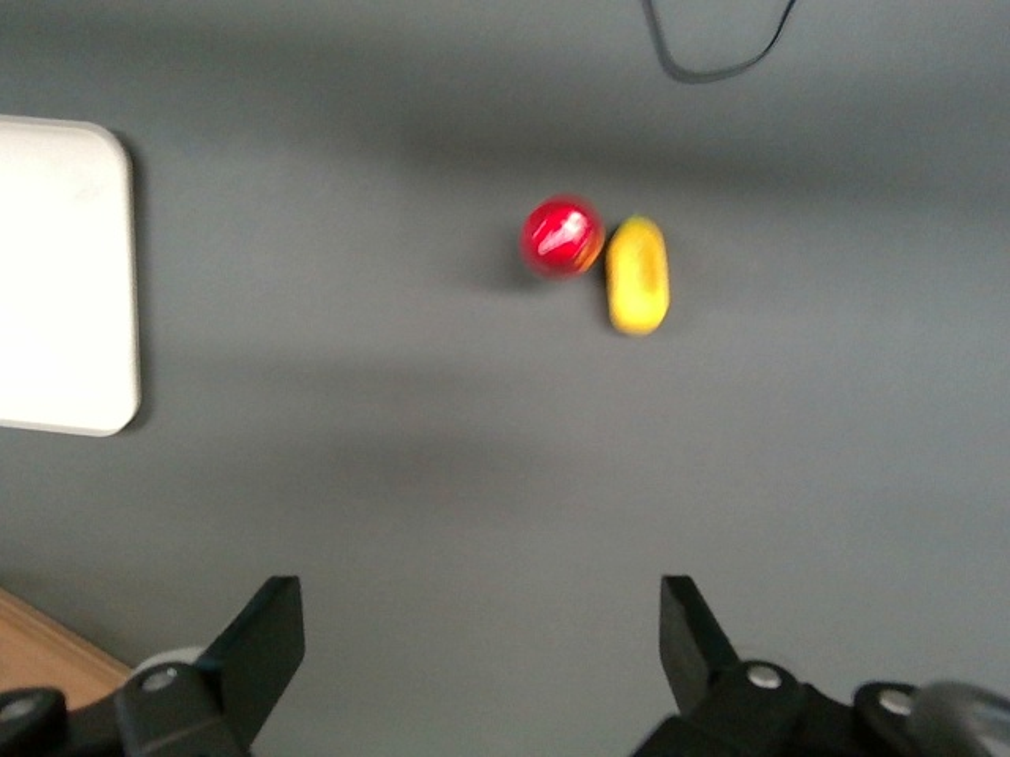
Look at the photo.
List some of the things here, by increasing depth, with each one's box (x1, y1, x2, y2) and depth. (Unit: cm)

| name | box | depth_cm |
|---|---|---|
| red shiny ball | [521, 196, 606, 278] | 35.2 |
| yellow oval object | [606, 216, 671, 336] | 45.1 |
| white rectangular tray | [0, 117, 139, 435] | 53.3 |

